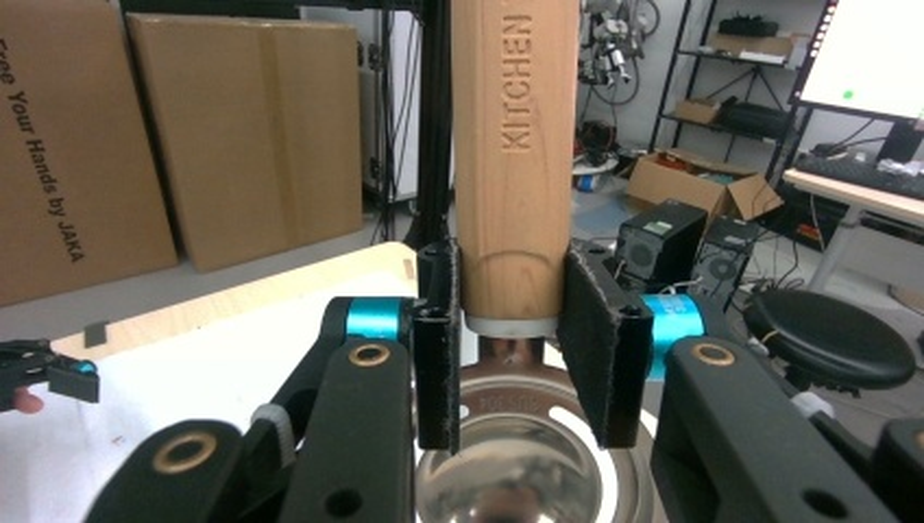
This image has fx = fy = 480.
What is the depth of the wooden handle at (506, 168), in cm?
9.8
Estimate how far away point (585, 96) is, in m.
3.286
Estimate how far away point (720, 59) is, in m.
2.427
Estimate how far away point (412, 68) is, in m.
1.999
